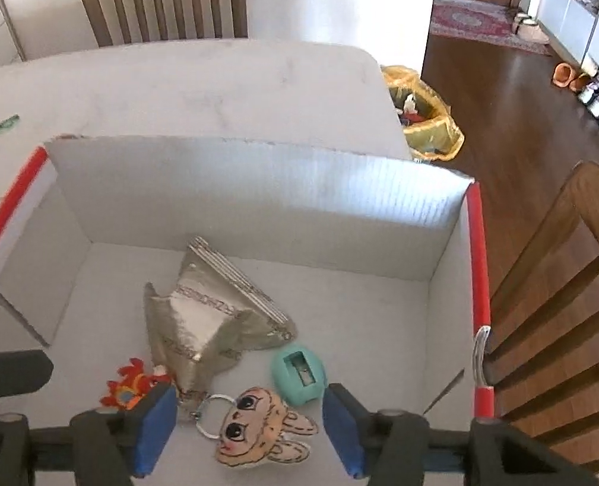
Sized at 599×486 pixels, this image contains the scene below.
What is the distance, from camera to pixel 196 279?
27.0 cm

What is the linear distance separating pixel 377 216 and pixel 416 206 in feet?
0.086

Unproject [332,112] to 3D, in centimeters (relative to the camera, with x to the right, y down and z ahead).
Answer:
(3.6, -13.7, 44.9)

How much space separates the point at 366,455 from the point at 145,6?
128.4 cm

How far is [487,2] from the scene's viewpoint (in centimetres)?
250.3

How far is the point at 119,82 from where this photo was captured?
495 millimetres

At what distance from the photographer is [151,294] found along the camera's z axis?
27.1 centimetres

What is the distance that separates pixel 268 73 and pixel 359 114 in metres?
0.127

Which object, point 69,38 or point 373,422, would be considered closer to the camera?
point 373,422

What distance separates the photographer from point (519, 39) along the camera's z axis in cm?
223.4

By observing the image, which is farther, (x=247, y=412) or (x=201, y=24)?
(x=201, y=24)

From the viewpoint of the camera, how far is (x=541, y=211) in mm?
1414

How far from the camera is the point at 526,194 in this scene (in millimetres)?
1462

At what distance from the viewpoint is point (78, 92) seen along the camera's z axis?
491 millimetres

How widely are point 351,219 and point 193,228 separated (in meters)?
0.112

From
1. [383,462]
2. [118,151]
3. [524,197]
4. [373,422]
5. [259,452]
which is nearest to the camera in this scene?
[383,462]

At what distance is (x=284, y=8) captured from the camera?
1155mm

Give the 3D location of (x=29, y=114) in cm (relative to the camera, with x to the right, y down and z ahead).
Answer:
(-33.4, -17.3, 46.8)

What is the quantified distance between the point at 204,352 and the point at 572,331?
0.432 meters

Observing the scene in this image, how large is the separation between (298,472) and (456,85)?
1.998 metres

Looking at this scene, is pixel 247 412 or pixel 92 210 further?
pixel 92 210

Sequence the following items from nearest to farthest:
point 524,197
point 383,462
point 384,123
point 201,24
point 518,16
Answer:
point 383,462 → point 384,123 → point 201,24 → point 524,197 → point 518,16

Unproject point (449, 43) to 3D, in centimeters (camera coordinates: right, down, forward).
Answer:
(82.8, -109.7, 214.0)
